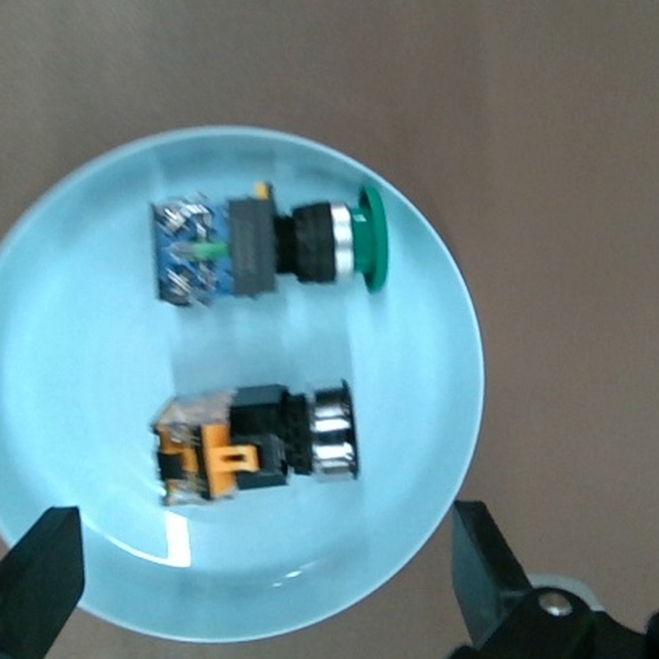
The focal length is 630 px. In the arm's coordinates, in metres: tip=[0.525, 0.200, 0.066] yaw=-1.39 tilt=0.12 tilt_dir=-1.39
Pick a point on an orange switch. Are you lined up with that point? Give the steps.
Orange switch: at (247, 444)
Going straight down, the gripper lands at: (264, 460)
Gap right in the image ≈ -0.004 m
Gap up in the image ≈ 0.005 m
Image right, in the arm's axes = (cos(yaw), sin(yaw)) = (cos(-1.39), sin(-1.39)) = (0.180, -0.984)
Image up, in the arm's axes = (-sin(yaw), cos(yaw)) = (0.984, 0.180)
Move = gap right × image right + gap up × image up = -0.004 × (0.180, -0.984) + 0.005 × (0.984, 0.180) = (0.004, 0.005) m
Target = tip + move = (0.525, 0.200) + (0.004, 0.005) = (0.529, 0.205) m
Length of the move = √(0.004² + 0.005²) = 0.006 m
Lined up (within 0.02 m)? 0.006 < 0.02, so yes
